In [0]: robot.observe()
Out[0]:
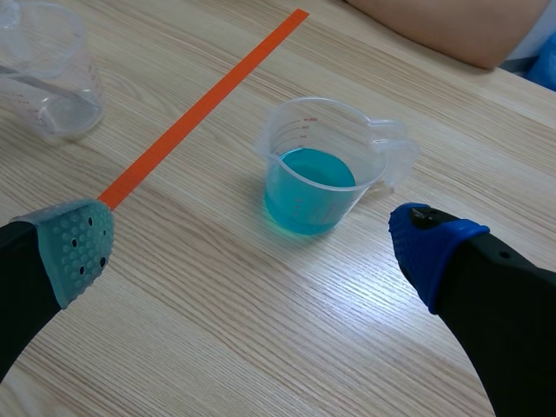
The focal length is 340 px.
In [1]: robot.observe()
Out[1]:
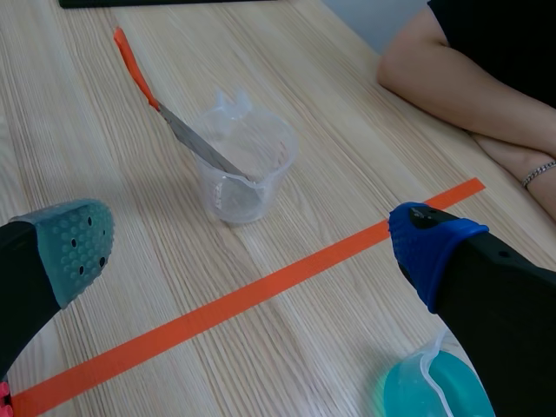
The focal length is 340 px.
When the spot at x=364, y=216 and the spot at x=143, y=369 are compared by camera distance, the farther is the spot at x=364, y=216.
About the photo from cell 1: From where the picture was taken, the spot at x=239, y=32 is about 22 inches away.
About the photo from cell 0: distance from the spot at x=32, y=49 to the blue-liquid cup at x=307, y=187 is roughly 11 inches
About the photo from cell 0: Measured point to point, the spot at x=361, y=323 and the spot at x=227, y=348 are 4 inches apart.
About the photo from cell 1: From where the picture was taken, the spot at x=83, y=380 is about 10 inches away.
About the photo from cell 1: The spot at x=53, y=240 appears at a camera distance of 3 inches.
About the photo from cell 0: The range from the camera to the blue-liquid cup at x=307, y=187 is 9 inches.
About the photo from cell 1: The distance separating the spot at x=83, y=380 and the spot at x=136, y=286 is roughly 3 inches.
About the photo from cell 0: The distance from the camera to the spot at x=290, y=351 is 11 inches.
